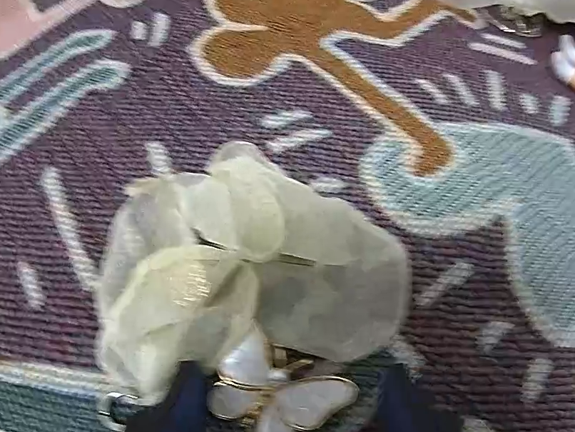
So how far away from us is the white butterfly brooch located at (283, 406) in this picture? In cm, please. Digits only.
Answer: 11.9
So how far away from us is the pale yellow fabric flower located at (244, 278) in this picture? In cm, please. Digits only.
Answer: 13.2
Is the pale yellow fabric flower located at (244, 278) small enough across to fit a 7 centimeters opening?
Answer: no
